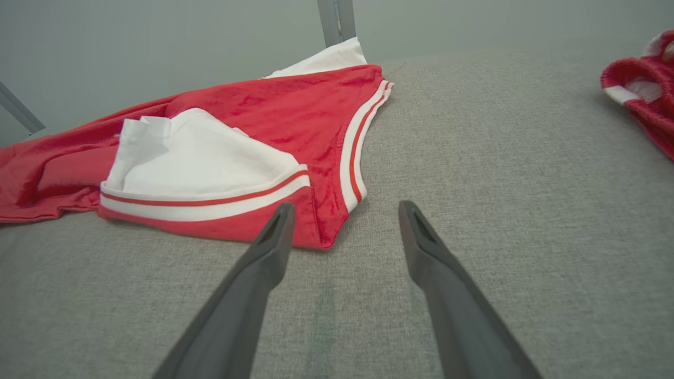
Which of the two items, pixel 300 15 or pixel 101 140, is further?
pixel 300 15

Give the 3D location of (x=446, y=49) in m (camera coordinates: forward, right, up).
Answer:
(0.620, 0.268, 0.337)

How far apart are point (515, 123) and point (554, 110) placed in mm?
40

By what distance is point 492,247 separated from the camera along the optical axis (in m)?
0.14

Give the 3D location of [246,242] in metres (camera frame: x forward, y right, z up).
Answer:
(0.166, -0.057, -0.035)

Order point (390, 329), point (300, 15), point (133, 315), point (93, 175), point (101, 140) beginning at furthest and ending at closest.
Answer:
point (300, 15) > point (101, 140) > point (93, 175) > point (133, 315) > point (390, 329)

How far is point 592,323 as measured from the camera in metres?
0.11

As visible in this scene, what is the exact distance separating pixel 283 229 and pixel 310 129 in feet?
0.51

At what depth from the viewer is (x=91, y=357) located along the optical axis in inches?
5.41

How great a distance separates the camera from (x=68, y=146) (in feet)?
0.84

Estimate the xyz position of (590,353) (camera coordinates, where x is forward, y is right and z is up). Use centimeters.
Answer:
(10.4, 10.9, -7.1)

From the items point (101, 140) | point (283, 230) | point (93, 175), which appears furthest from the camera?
point (101, 140)

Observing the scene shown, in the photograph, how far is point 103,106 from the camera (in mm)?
754

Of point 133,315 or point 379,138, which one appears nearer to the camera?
point 133,315

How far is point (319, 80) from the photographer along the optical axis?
0.29m

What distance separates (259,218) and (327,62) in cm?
23.3

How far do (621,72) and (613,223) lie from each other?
0.474 feet

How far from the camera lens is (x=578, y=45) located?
0.990 ft

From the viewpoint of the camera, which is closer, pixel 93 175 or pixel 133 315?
pixel 133 315

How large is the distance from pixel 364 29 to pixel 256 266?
0.66m

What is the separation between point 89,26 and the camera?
60.0 centimetres

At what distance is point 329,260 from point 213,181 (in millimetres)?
98

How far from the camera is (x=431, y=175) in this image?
7.07 inches
